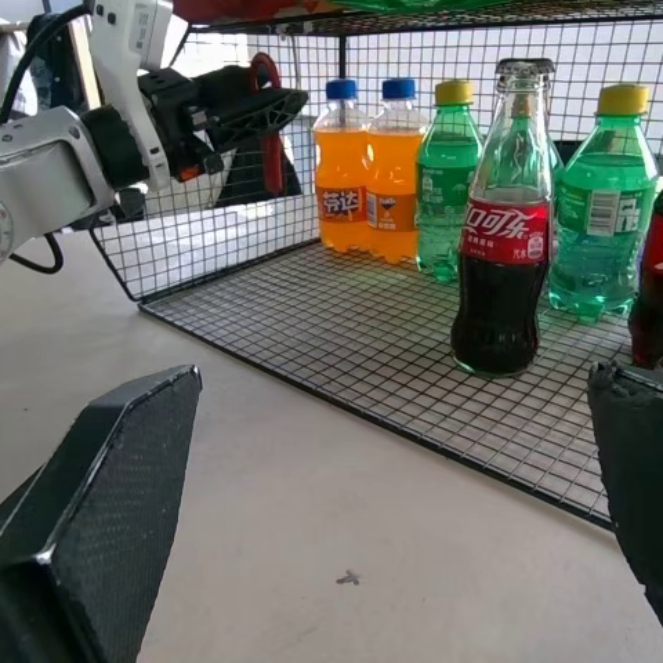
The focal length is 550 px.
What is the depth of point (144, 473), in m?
0.075
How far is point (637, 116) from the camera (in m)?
0.350
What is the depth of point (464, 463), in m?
0.271
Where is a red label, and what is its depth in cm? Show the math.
Location: (508, 234)
Edge pixels: (462, 230), (549, 235)
Size in pixels = √((549 − 462)² + (235 − 230)²) = 87 px
Real size ≈ 4.9 cm
Depth = focal length × real size / size in pixels = 550 × 4.9 / 87 = 31.0 cm
